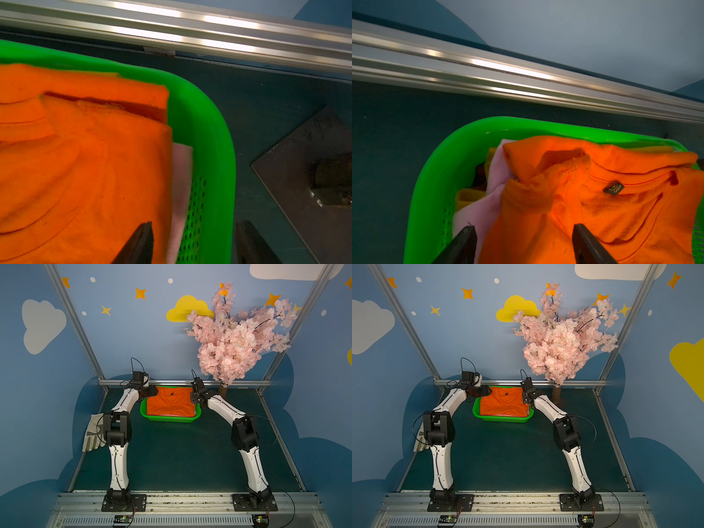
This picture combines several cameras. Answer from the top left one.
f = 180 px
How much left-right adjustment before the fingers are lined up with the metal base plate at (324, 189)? right by 14.3 cm
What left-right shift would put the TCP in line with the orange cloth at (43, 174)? left by 12.4 cm
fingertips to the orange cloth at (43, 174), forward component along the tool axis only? approximately 5.5 cm
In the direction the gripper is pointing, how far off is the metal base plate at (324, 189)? approximately 9.4 cm
